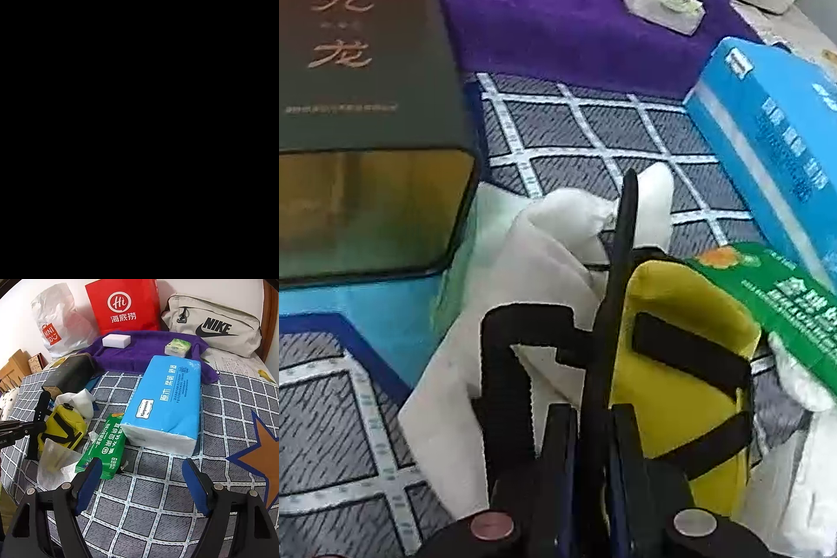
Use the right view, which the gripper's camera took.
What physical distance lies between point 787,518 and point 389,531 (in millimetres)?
122

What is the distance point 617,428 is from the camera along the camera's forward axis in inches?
4.17

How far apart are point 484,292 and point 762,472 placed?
11.2 cm

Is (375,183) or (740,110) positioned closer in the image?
(375,183)

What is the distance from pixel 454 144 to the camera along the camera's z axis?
0.442ft

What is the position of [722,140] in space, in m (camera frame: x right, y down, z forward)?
(0.088, -0.075, 0.272)

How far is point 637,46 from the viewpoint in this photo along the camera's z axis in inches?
10.26

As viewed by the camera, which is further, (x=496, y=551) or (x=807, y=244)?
(x=807, y=244)

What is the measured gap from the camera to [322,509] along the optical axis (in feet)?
0.404

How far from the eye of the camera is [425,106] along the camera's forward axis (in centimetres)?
13.8

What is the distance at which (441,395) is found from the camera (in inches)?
5.75

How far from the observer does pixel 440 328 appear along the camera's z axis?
16.8 centimetres

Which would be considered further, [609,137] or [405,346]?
[609,137]

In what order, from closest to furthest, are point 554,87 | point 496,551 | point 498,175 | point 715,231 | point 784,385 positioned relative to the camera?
point 496,551
point 784,385
point 498,175
point 715,231
point 554,87

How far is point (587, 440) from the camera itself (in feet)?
0.366

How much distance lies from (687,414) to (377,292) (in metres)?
0.105

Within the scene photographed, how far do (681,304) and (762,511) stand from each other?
0.078 m

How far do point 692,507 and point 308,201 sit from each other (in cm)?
11.9

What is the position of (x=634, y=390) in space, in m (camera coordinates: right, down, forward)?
(0.019, 0.028, 0.130)

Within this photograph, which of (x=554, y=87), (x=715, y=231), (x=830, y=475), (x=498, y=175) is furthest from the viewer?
(x=554, y=87)

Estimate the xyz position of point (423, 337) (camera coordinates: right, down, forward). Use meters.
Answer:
(-0.043, 0.019, 0.167)

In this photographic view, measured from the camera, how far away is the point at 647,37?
0.849 feet

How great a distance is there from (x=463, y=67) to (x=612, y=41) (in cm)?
7.7
